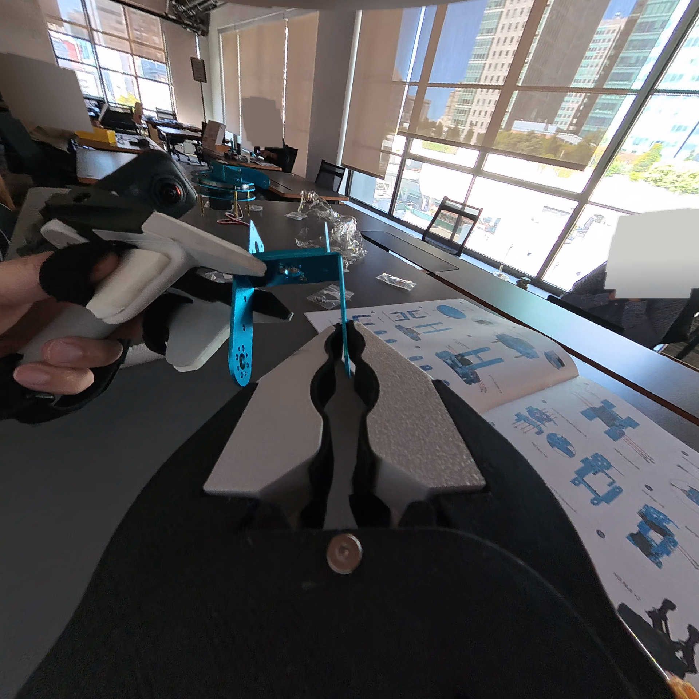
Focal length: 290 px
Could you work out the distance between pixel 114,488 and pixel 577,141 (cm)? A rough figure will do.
It's about 395 centimeters.
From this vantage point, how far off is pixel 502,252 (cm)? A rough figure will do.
Somewhere near 350 centimeters.
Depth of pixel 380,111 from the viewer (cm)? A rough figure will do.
The camera is 421 centimeters from pixel 380,111.
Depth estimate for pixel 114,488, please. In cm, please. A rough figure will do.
The depth is 17 centimeters.
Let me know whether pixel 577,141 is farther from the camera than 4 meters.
No
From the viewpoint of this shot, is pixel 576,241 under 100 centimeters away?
No
